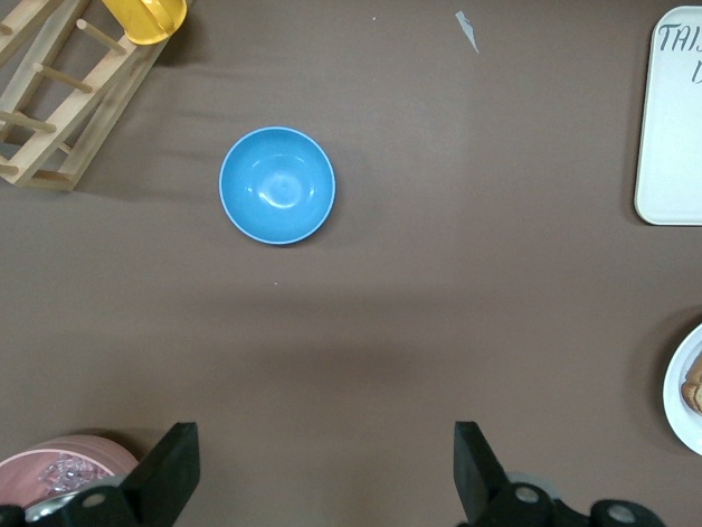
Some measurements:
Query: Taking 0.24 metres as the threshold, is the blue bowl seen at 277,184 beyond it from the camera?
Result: yes
